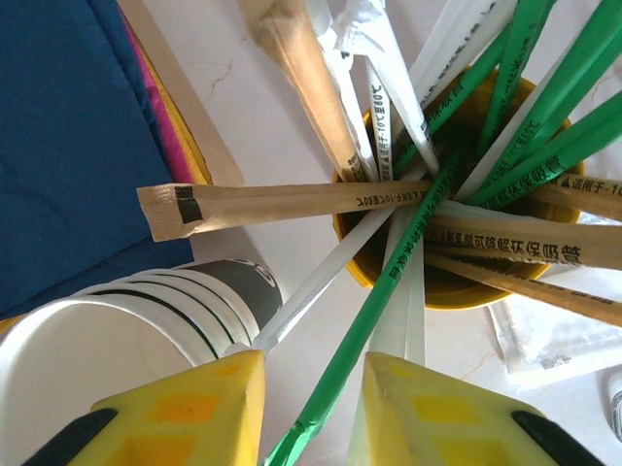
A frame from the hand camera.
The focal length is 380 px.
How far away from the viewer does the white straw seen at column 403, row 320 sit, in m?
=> That's 0.136 metres.
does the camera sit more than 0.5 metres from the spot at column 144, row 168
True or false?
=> false
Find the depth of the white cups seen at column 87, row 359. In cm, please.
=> The white cups seen at column 87, row 359 sits about 17.2 centimetres away.
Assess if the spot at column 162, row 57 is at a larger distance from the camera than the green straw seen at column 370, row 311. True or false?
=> true
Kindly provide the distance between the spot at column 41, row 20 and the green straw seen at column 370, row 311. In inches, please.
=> I get 9.7 inches.
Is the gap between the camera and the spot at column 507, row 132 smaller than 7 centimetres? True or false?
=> false
